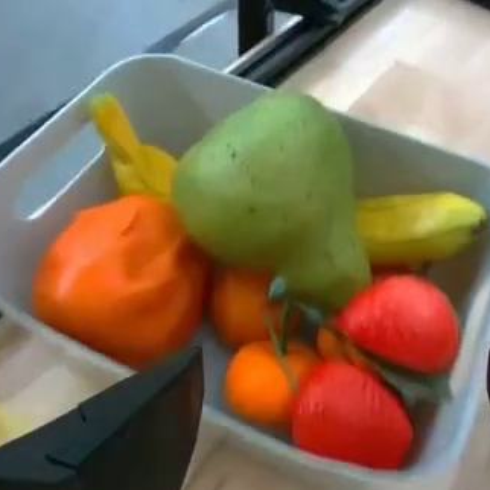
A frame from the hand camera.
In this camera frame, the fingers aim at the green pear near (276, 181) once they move up.
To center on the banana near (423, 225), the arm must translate right.
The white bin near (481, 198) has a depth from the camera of 8.3 in.
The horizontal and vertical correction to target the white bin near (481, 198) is 2.6 in to the right and 0.6 in up.
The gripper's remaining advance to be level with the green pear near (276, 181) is 3.1 in.
